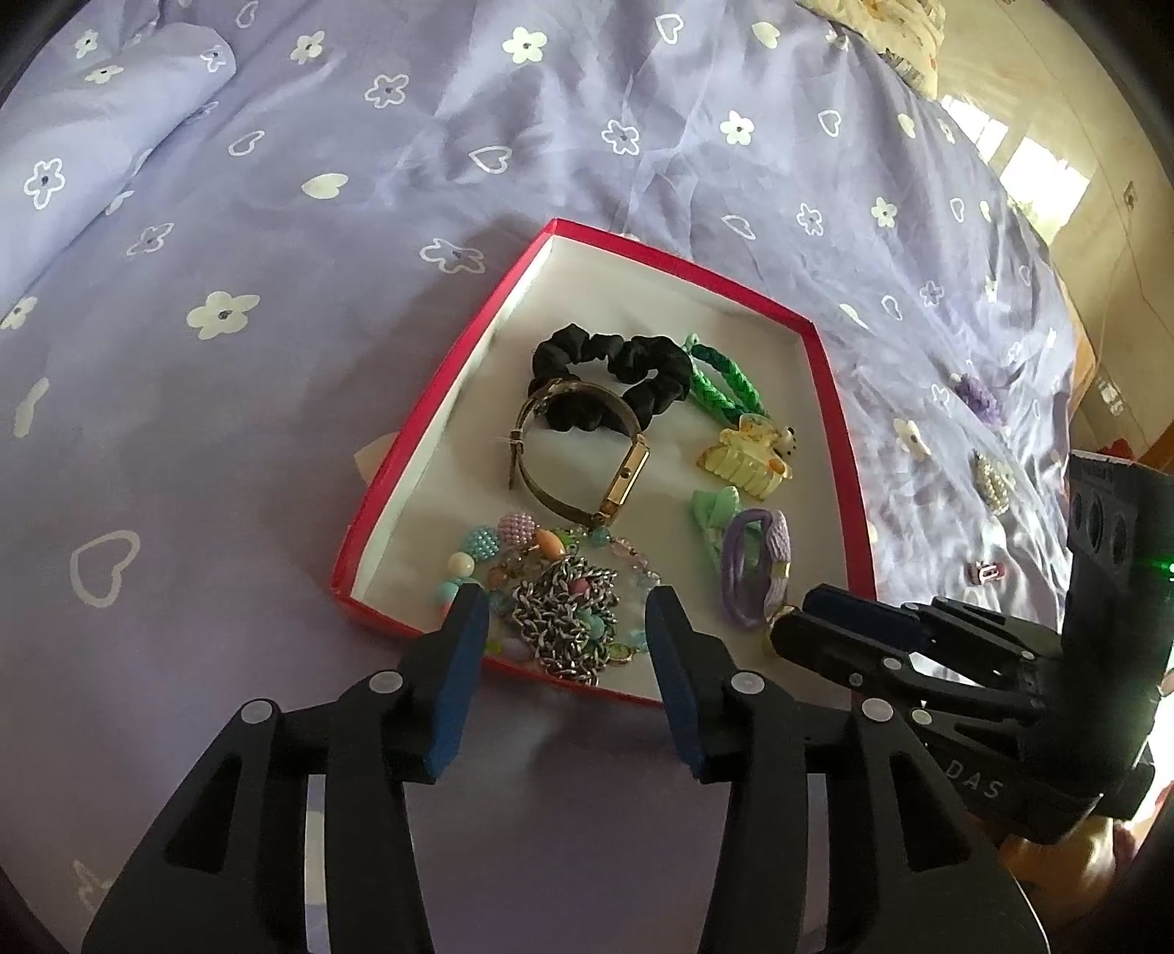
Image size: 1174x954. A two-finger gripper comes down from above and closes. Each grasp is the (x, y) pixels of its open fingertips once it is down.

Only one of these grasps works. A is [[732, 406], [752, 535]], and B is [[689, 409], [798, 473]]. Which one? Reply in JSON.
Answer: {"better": "B", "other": "blocked"}

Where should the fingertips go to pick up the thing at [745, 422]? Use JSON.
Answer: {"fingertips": [[669, 434], [804, 489]]}

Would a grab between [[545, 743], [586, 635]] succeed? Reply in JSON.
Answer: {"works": true}

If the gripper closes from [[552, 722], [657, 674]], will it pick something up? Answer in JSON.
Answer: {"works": false, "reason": "slips"}

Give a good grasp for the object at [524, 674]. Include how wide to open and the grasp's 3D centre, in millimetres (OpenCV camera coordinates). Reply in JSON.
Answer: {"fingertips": [[557, 724], [577, 653]], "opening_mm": 25, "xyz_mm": [0, 67, 137]}

